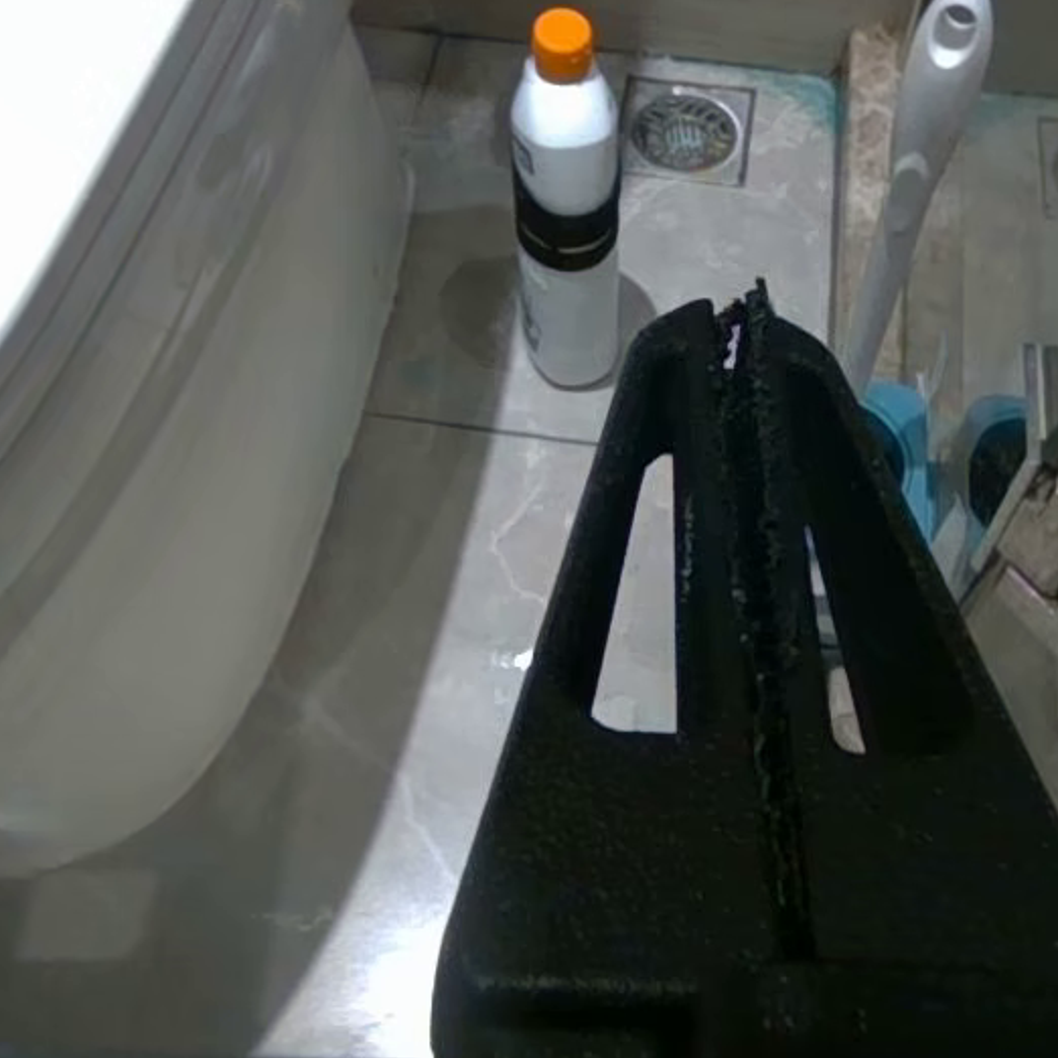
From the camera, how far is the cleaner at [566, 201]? approx. 0.743 metres
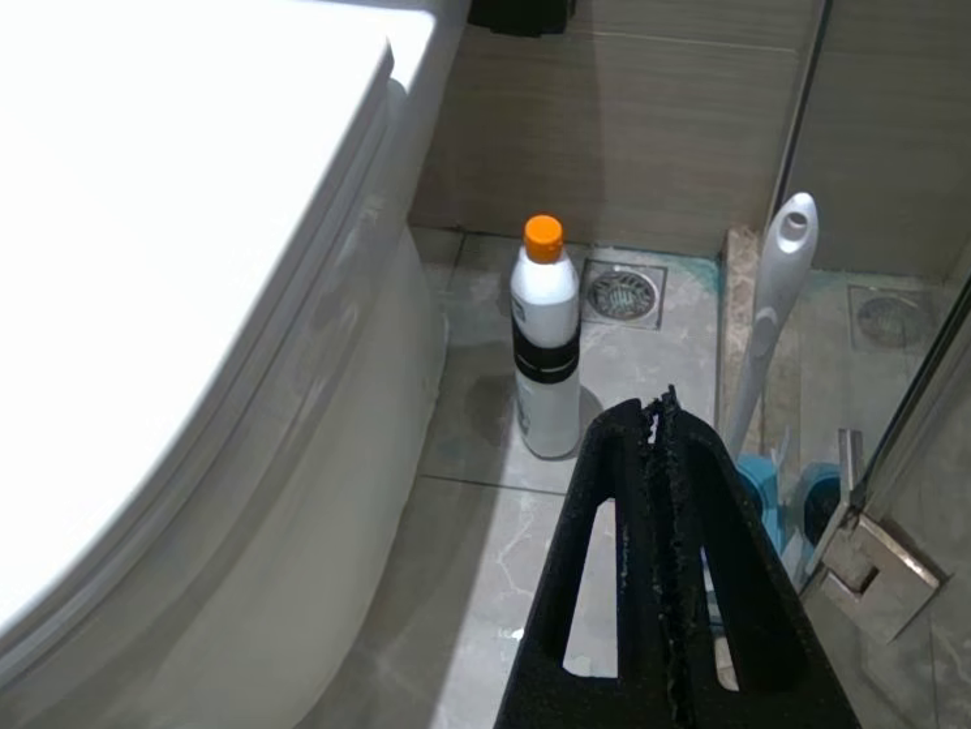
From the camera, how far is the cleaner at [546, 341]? approx. 0.748 metres
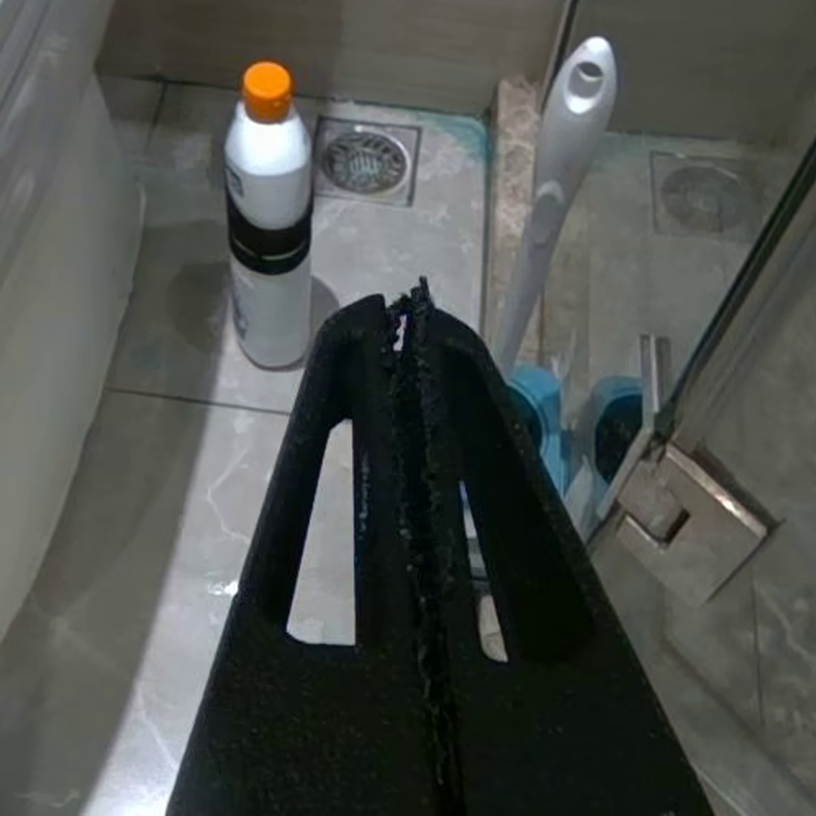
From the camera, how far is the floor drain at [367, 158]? approx. 1.031 metres
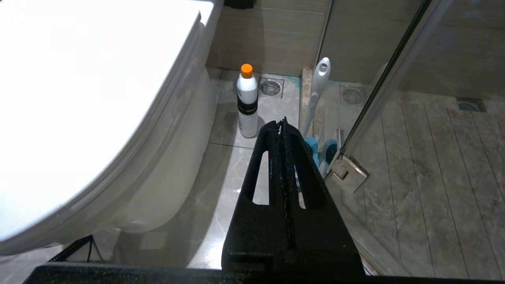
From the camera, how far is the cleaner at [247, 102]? approx. 0.748 metres
